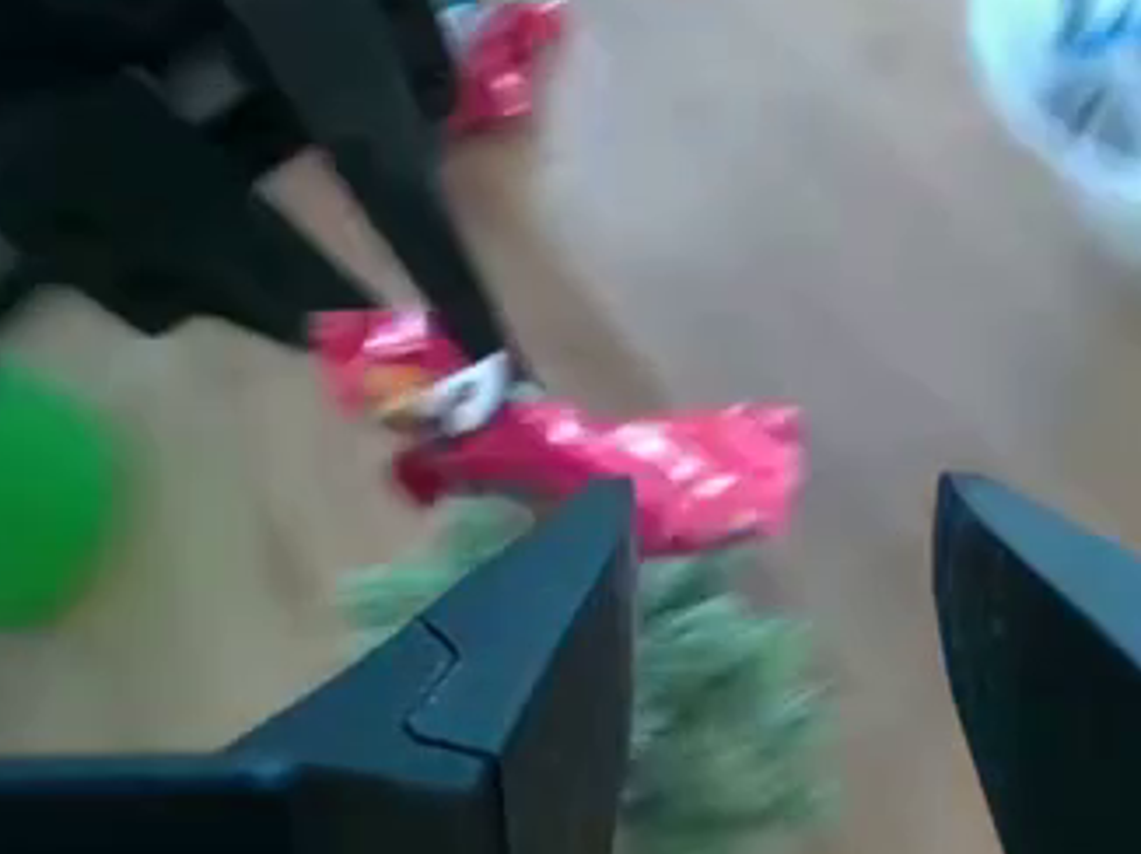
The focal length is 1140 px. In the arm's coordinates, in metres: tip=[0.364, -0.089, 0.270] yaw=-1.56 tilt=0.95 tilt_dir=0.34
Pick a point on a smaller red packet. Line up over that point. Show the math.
Smaller red packet: at (722, 516)
Spot straight below the gripper: (1124, 821)
Offset right in the picture ~ -0.019 m
Offset up in the picture ~ 0.011 m
Picture right, in the arm's axes = (cos(yaw), sin(yaw)) = (cos(-1.56), sin(-1.56)) = (0.011, -1.000)
Picture up, in the arm's axes = (-sin(yaw), cos(yaw)) = (1.000, 0.011)
Move = offset right * picture right + offset up * picture up = -0.019 * (0.011, -1.000) + 0.011 * (1.000, 0.011) = (0.011, 0.019) m
Goal = tip + move = (0.364, -0.089) + (0.011, 0.019) = (0.375, -0.070) m
Length of the move = sqrt(0.011**2 + 0.019**2) = 0.022 m
Lined up already (within 0.02 m)? 0.022 >= 0.02, so no
